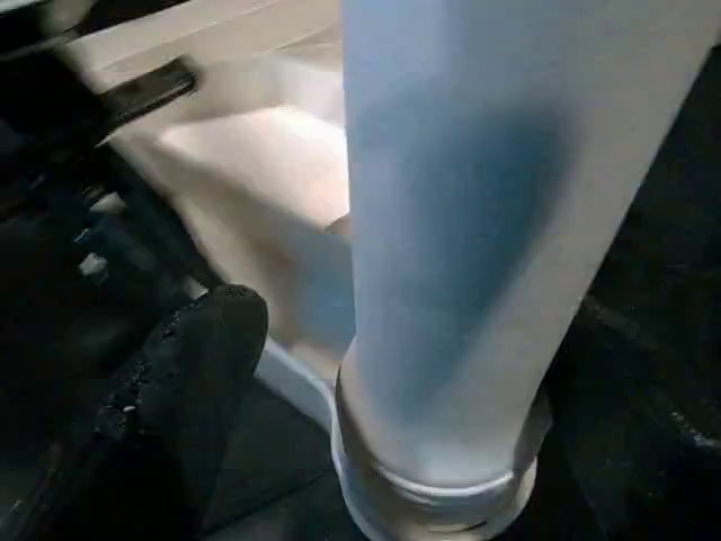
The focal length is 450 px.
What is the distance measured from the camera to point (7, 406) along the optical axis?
6.74 inches

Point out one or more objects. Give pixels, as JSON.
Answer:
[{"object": "leg", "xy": [484, 225]}]

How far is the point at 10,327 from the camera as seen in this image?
0.194 metres

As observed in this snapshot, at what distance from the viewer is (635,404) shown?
0.209 ft

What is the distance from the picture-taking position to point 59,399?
17.5 cm

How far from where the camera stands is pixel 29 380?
0.179m

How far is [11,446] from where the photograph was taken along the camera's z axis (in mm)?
161

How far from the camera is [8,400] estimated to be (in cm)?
17.3

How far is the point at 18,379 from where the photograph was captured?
0.587ft
